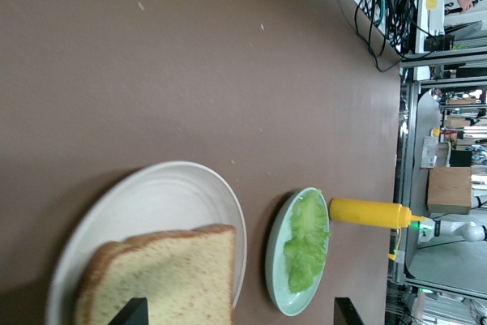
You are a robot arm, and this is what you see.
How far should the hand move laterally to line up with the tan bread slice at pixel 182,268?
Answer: 5.8 centimetres left
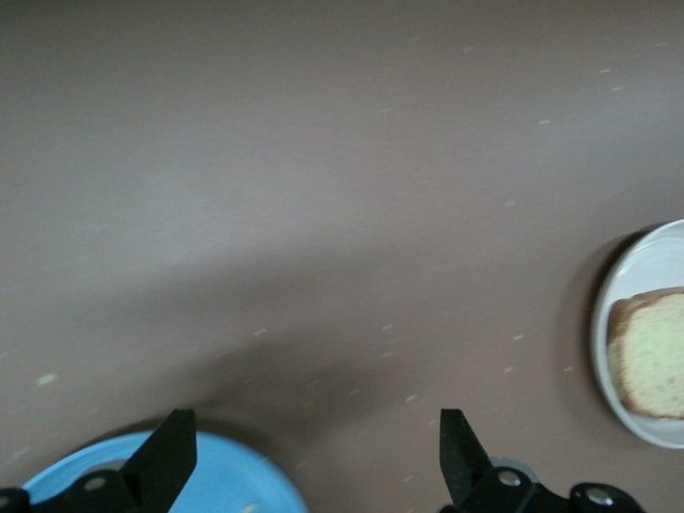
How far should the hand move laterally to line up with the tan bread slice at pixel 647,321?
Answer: 26.7 centimetres right
